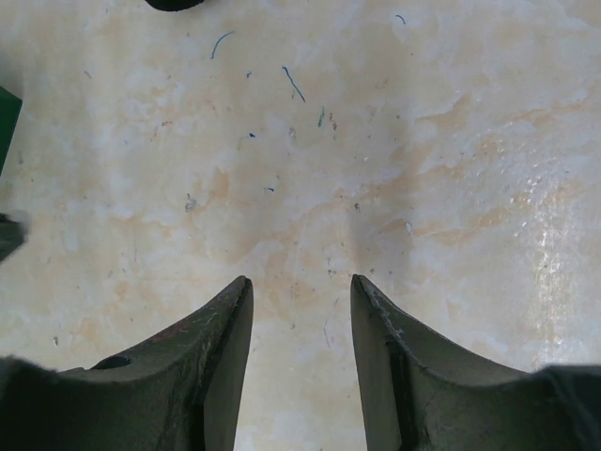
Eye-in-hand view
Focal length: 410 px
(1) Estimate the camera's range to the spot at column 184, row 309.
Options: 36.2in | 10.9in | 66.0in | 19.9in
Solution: 10.9in
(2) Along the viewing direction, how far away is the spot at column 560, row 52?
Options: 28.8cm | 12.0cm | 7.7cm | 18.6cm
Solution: 18.6cm
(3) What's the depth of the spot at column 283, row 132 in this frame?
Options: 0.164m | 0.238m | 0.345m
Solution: 0.238m
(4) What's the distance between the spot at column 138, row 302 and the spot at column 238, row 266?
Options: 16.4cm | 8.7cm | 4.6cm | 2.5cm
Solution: 8.7cm
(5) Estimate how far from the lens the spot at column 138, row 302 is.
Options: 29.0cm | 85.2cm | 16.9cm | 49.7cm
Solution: 29.0cm
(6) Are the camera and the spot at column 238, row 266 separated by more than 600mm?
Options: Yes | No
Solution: No
